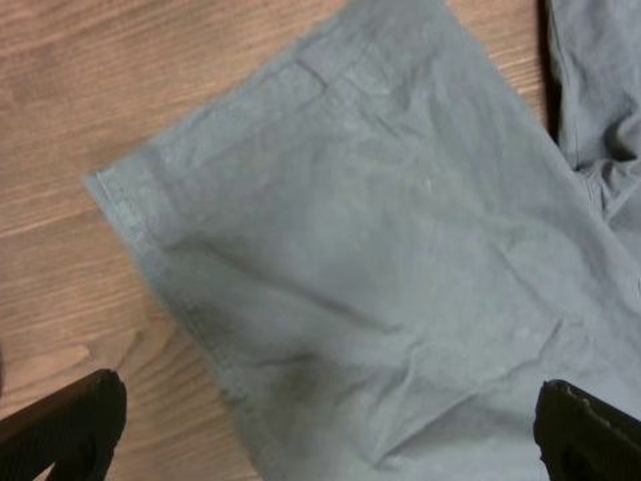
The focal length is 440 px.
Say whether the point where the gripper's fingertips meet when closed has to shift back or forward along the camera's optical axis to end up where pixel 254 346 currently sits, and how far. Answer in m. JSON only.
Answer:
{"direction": "forward", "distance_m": 0.216}

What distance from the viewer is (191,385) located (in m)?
0.310

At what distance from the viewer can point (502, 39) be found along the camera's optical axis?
31.3cm

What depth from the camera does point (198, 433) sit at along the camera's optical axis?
0.311 meters

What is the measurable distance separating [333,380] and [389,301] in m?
0.070

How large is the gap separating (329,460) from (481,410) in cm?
11.8

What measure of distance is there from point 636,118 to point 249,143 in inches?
11.37

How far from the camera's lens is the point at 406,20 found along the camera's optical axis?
311mm

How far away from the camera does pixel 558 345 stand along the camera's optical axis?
0.317 m

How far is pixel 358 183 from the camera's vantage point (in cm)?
31.2

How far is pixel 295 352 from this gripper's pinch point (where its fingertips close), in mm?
223

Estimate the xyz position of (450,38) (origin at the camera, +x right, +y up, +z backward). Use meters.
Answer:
(0.095, 0.147, -0.312)

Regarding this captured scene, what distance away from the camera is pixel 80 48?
0.305m

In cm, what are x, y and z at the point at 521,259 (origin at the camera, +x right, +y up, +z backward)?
(14.8, -1.4, -31.6)

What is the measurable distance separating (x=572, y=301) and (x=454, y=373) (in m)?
0.104

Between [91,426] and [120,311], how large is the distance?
0.802 ft

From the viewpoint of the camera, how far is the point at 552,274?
316 mm

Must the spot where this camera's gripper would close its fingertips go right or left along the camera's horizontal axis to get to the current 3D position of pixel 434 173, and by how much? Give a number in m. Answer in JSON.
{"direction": "right", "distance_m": 0.081}

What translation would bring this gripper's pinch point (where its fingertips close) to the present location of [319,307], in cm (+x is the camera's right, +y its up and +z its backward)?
(-0.2, -1.4, -21.7)

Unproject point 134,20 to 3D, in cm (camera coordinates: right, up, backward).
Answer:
(-13.1, 15.4, -30.6)

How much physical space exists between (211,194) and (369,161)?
0.115m

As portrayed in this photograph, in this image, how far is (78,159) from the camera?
0.306m
